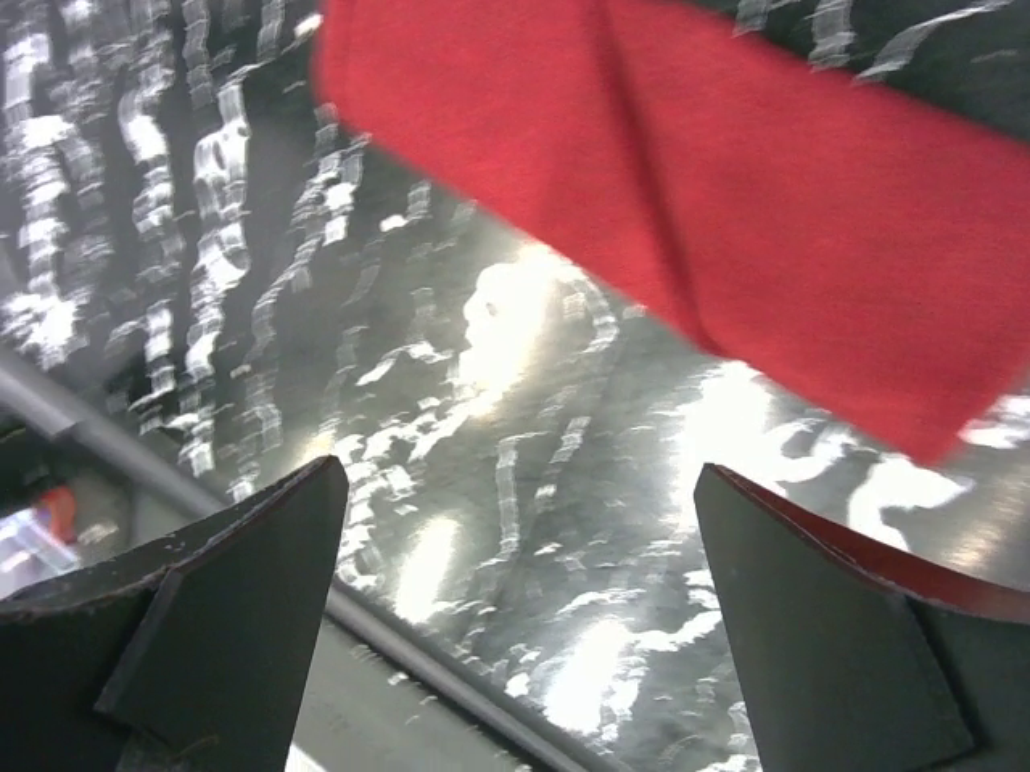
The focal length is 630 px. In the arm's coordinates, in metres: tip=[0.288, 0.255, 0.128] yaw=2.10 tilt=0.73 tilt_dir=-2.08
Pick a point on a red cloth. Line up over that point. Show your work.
Red cloth: at (824, 229)
Where the gripper would land: (638, 372)
Offset right in the image ≈ 0.061 m
Offset up in the image ≈ 0.056 m
Image right, in the arm's axes = (cos(yaw), sin(yaw)) = (cos(2.10), sin(2.10)) = (-0.505, 0.863)
Image up, in the arm's axes = (-sin(yaw), cos(yaw)) = (-0.863, -0.505)
Move = offset right · image right + offset up · image up = 0.061 · (-0.505, 0.863) + 0.056 · (-0.863, -0.505) = (-0.079, 0.024) m
Target = tip + move = (0.288, 0.255) + (-0.079, 0.024) = (0.209, 0.279) m
Length of the move = √((-0.079)² + 0.024²) = 0.083 m
Lined up to begin with (within 0.02 m)? 0.083 ≥ 0.02, so no
